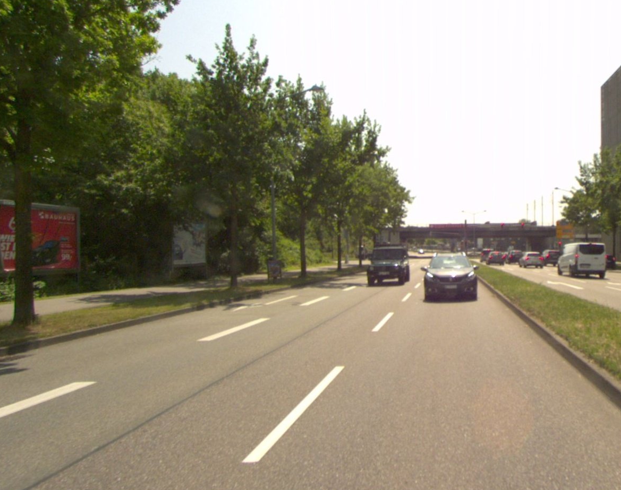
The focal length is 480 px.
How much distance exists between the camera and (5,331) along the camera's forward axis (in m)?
12.1

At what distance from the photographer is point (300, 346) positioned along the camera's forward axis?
932 centimetres

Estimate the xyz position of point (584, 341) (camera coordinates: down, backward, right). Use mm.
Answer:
(1475, -6464, 4097)

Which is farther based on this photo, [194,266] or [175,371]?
[194,266]

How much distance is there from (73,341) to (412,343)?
22.4 ft

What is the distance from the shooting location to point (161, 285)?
27861mm

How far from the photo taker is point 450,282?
1558cm

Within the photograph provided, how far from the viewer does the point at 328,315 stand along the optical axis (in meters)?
13.6

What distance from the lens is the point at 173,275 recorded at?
1186 inches

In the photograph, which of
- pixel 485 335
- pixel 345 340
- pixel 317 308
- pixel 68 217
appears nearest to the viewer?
pixel 485 335

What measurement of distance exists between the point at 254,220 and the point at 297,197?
956cm

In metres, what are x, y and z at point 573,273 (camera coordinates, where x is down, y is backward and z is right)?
(1.61, -24.13, 14.53)

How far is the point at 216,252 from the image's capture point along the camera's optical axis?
138 feet

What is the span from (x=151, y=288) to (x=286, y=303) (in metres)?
9.53

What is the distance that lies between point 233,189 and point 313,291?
218 inches

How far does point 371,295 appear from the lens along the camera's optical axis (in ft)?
63.1

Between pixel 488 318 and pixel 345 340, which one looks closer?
pixel 345 340

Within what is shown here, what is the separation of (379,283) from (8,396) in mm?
19485

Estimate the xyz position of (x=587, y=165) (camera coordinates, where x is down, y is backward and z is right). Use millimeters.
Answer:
(-8498, -45020, 28710)

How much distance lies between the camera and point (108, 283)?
24.9m

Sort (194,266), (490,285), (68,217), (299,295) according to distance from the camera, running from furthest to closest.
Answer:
(194,266), (68,217), (299,295), (490,285)

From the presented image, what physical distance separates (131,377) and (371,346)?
11.9ft

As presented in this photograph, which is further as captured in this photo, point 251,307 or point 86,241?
point 86,241
